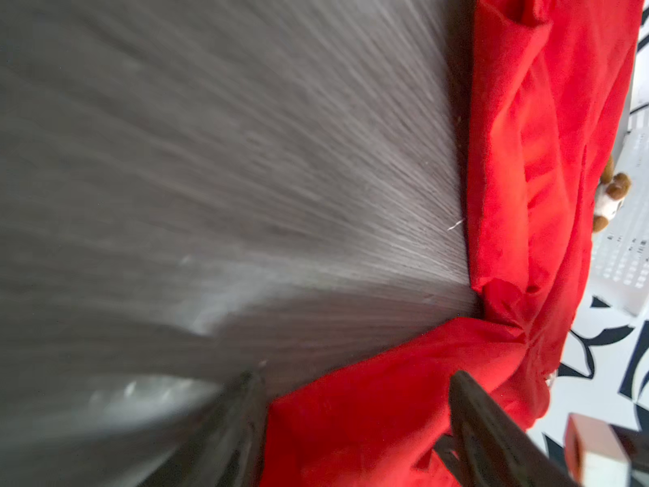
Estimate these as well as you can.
To aim the arm at the red shorts at (524, 168), jog it 0.090 m to the right and 0.054 m up.
Projected onto the approach axis, the distance from the fingertips to the red shorts at (524, 168) comes to 0.076 m.
